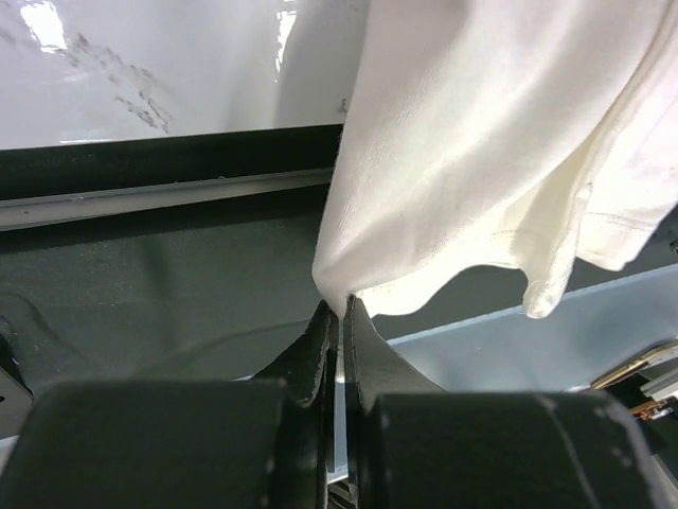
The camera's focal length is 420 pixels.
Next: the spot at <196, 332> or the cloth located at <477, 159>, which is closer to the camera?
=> The cloth located at <477, 159>
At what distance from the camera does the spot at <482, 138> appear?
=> 12.6 cm
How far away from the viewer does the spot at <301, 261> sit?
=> 16.1 cm
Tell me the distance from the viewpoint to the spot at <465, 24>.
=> 9.9 cm
